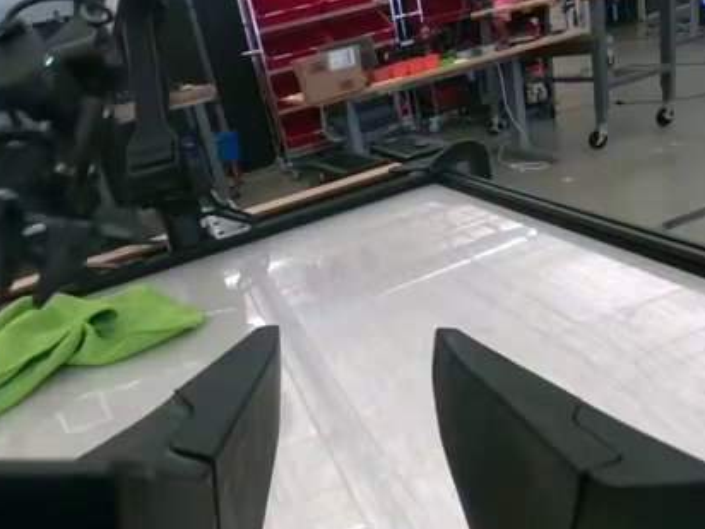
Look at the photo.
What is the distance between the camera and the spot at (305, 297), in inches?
22.0 in
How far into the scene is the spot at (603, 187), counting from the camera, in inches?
117.6 in
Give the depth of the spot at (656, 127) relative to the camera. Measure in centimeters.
377.2 cm
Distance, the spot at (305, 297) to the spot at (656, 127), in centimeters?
391.7 cm
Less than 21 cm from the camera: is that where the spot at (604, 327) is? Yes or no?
No
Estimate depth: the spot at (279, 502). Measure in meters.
0.313 m
